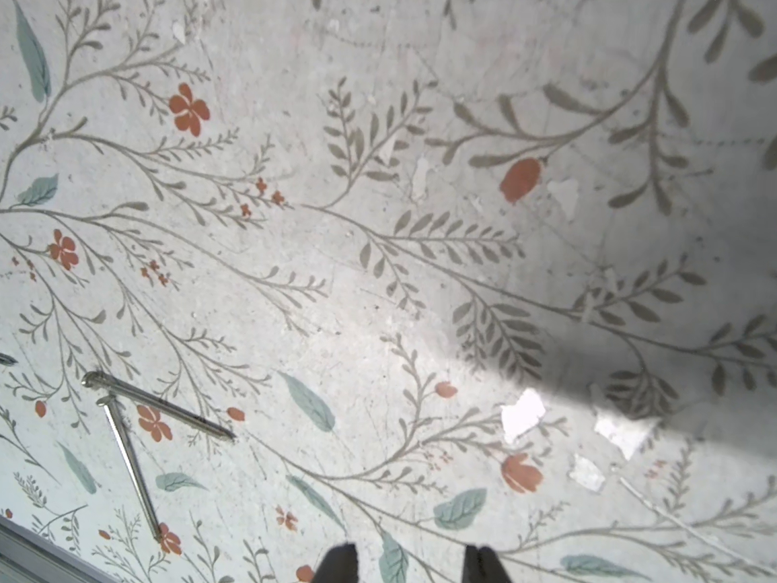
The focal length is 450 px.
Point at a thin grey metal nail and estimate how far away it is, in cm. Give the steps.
Pixel: (108, 400)
Opposite edges: (104, 396), (162, 534)
Size in pixels = √((162 − 104)² + (534 − 396)²) = 150 px
True size ≈ 7.1 cm
Distance = focal length × true size / size in pixels = 450 × 7.1 / 150 = 21.3 cm
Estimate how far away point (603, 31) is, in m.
0.10
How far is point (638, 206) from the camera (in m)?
0.10
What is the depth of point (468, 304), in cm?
12.7
